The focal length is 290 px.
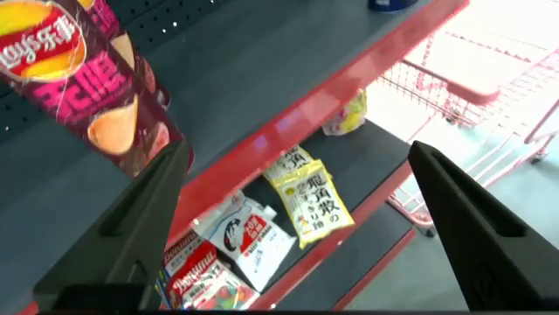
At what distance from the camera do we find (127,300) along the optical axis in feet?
0.202

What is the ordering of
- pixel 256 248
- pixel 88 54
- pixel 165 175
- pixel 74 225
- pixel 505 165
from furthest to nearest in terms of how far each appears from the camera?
pixel 505 165, pixel 256 248, pixel 74 225, pixel 88 54, pixel 165 175

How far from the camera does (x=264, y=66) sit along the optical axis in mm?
362

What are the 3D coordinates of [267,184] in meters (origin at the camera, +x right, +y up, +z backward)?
(-0.028, -0.053, -0.760)

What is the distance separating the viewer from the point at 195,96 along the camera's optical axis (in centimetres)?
35.9

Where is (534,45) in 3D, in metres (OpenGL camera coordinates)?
(0.656, 0.304, -0.733)

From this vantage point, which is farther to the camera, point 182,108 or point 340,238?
point 340,238

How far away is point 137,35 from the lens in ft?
1.483

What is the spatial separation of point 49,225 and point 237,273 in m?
0.410

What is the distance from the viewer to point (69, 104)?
0.200 m

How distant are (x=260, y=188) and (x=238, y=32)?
41.5 centimetres

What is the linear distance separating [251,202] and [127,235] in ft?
2.049

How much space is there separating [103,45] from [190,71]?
21.1 centimetres

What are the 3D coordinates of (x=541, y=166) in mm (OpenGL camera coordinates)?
(1010, -9, -1103)

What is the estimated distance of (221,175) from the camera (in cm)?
30.3

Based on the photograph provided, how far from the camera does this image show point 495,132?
1197mm

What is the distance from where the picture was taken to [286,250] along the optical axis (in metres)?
0.641

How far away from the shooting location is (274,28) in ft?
1.365

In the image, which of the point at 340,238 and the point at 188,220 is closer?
the point at 188,220

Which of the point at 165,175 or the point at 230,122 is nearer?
the point at 165,175

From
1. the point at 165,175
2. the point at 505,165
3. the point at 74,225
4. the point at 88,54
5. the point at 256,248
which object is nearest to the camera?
the point at 165,175

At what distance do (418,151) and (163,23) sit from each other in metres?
0.481

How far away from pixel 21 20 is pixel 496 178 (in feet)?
4.413
